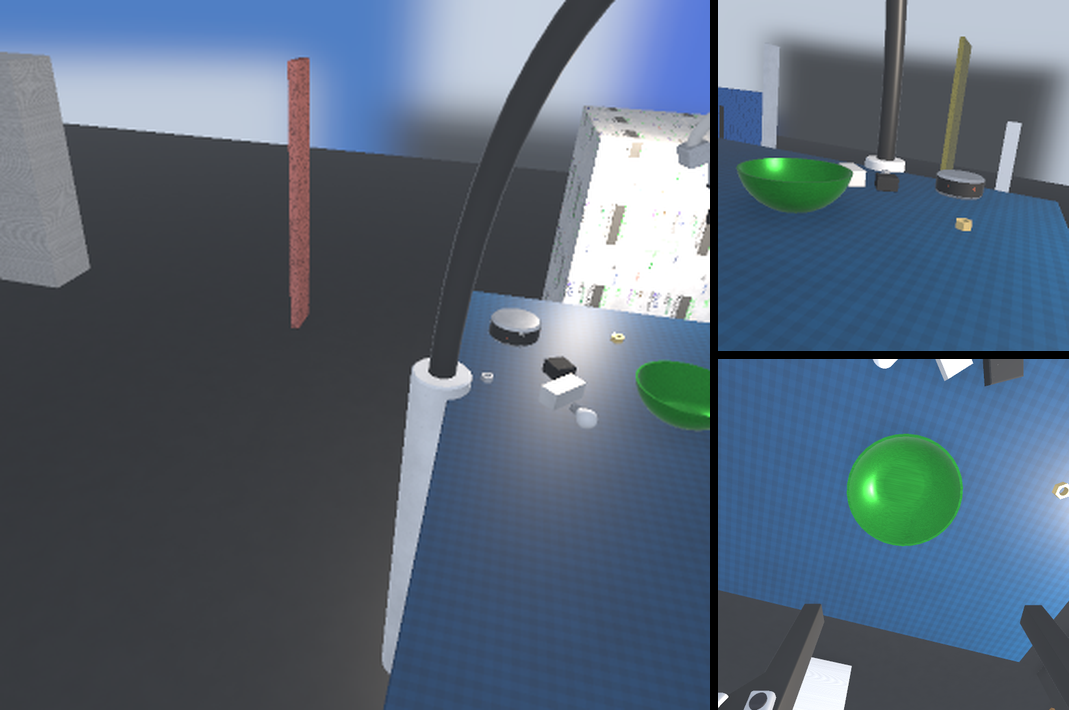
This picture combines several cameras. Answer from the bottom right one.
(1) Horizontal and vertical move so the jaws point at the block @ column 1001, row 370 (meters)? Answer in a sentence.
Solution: Shift it 0.100 metres to the right and 0.121 metres up.
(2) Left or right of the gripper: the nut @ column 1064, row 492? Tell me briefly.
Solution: Right, I think.
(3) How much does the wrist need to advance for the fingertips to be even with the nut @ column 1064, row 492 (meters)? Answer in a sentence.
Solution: It's 0.262 metres.
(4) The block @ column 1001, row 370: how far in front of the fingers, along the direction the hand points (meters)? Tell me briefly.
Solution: The block @ column 1001, row 370: 0.241 metres.
